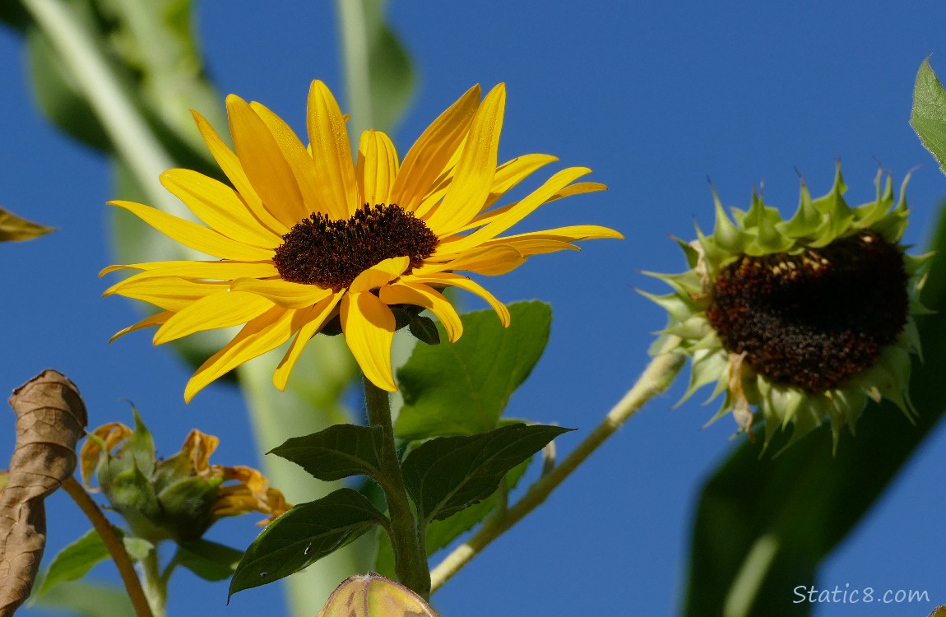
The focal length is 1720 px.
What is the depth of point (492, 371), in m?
0.384
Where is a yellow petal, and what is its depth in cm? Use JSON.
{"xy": [199, 270], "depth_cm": 34.3}
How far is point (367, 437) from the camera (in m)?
0.300
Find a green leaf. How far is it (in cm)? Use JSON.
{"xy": [468, 466], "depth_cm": 31.5}
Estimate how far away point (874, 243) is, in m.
0.441
